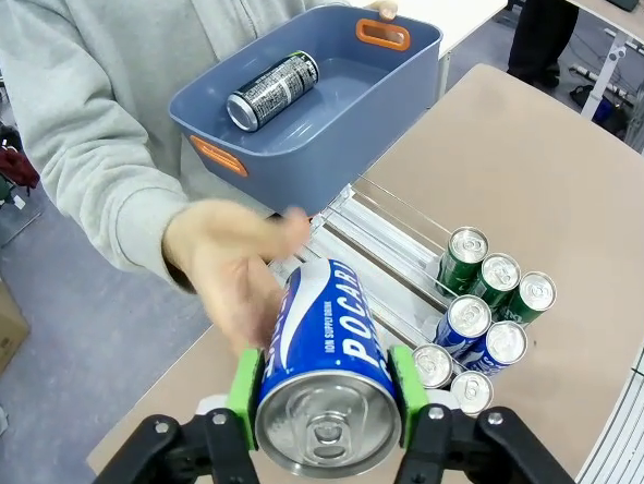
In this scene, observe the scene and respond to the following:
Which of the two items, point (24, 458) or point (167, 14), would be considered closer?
point (167, 14)

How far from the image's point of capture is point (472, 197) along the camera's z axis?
2.183ft

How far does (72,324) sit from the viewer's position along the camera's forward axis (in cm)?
156.1

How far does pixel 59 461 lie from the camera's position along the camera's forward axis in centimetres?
122.5

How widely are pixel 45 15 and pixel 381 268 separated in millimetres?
593

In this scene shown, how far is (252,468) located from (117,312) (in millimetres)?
1767

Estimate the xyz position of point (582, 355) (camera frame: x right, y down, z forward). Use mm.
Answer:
(412, 180, 508)

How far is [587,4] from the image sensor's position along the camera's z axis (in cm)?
106.9

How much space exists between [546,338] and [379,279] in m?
0.285

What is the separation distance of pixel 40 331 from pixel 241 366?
6.568ft

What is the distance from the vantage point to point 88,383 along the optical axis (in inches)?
55.70

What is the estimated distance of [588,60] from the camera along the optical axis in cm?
222.0

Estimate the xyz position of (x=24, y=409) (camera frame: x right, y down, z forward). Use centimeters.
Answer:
(-140.9, 78.4, 134.4)

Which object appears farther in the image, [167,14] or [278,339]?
[167,14]

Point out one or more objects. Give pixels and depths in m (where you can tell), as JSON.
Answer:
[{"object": "black can", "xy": [271, 89], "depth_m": 0.442}, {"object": "blue-and-white can", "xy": [329, 346], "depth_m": 0.124}, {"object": "blue bin", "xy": [306, 160]}]

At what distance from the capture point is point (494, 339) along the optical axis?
405 mm

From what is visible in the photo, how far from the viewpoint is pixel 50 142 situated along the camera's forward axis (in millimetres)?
366

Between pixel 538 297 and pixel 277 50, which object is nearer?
pixel 538 297
